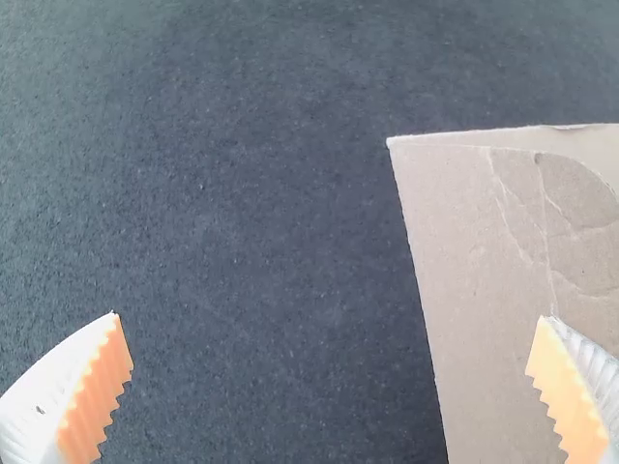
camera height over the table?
about 0.261 meters
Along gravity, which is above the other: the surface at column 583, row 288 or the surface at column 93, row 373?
the surface at column 93, row 373
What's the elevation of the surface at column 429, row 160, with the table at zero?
about 0.103 meters
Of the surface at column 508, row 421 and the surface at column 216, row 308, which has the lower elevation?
the surface at column 216, row 308
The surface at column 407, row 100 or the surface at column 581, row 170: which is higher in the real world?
the surface at column 581, row 170
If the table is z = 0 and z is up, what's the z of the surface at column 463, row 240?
about 0.101 meters
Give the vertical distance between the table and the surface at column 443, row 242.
about 0.100 meters
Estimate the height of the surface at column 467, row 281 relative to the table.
about 0.099 meters
